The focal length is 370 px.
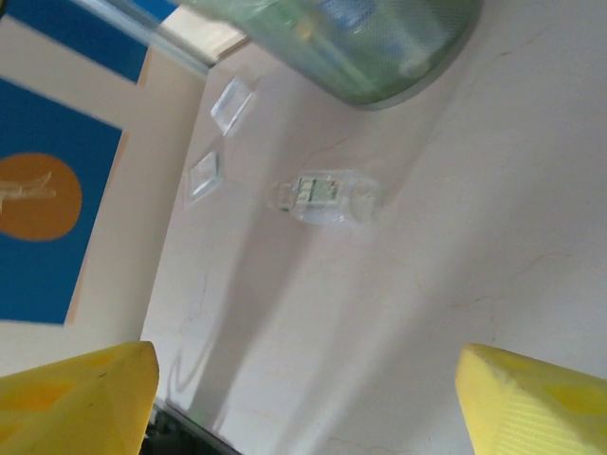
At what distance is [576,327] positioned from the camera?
271 millimetres

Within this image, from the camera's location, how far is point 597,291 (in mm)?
268

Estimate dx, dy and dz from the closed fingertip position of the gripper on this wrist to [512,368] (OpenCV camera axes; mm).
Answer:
(42, -4, -17)

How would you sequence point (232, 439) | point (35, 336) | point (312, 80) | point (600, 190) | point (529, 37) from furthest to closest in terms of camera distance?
point (35, 336) → point (232, 439) → point (312, 80) → point (529, 37) → point (600, 190)

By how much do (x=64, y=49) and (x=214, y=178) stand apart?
1.276ft

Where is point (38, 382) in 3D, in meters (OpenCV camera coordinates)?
(-0.051, 0.030, 0.071)

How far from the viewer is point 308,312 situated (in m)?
0.46

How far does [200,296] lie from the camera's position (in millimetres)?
634

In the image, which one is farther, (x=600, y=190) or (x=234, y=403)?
(x=234, y=403)

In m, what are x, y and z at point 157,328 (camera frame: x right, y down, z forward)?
(-0.275, 0.193, 0.710)

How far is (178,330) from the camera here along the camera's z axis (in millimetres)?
656

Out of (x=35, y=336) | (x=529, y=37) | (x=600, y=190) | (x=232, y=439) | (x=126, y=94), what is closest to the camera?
(x=600, y=190)

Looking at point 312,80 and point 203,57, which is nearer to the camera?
point 312,80

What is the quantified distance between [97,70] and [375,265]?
709 millimetres

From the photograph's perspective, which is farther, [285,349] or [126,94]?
[126,94]

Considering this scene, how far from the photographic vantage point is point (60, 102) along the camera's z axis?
27.89 inches

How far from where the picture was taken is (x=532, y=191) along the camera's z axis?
317mm

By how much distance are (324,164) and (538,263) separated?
287 mm

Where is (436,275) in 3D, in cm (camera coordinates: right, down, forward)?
(12.9, 4.6, 35.6)

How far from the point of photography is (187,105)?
2.940 feet

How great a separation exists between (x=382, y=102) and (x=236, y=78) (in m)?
0.41

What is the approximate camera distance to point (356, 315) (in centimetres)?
40.7

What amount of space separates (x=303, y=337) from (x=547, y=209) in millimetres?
288

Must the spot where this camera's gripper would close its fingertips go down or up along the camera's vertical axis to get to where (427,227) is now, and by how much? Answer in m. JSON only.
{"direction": "up", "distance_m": 0.034}

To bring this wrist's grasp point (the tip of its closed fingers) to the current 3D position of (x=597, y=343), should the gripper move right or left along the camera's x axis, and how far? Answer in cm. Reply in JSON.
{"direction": "right", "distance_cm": 20.7}

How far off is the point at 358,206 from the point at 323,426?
0.782 feet

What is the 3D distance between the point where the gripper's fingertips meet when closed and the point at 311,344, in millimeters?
360
